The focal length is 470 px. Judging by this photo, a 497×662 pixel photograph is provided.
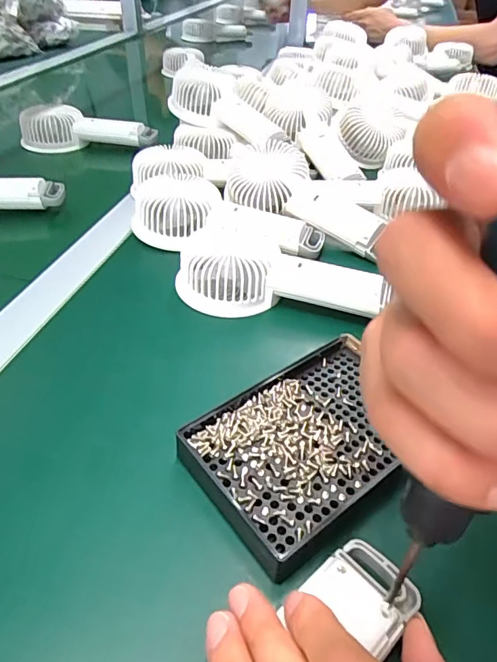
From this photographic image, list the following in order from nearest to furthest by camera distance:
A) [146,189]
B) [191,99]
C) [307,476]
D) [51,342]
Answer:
[307,476] → [51,342] → [146,189] → [191,99]

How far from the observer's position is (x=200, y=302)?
0.368m

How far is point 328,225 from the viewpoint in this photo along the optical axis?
43.5 cm

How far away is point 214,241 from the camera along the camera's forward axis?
383 mm

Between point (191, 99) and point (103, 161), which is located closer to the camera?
point (191, 99)

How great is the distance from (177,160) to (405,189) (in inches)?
9.36

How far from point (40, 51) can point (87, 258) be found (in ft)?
2.554

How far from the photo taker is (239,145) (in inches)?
21.45

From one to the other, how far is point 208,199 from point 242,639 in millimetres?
359

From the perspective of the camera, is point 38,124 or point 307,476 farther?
point 38,124

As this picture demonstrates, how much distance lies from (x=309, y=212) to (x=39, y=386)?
10.92 inches

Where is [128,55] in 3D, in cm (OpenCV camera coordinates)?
(-29.0, -66.8, 113.2)

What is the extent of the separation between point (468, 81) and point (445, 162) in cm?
76.9

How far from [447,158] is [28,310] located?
0.363 metres

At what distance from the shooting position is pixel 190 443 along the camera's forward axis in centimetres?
25.9

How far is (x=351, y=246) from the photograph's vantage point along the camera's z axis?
16.98 inches

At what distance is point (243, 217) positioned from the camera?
0.428 metres

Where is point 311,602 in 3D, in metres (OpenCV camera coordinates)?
(0.024, 0.103, 0.177)

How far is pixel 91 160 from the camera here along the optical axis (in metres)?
0.628

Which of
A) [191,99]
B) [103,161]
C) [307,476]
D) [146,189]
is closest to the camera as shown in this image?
[307,476]

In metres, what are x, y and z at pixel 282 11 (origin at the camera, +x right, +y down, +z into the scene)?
(0.078, -0.741, 1.083)

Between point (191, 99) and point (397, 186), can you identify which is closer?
point (397, 186)

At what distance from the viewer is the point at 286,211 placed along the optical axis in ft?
1.461
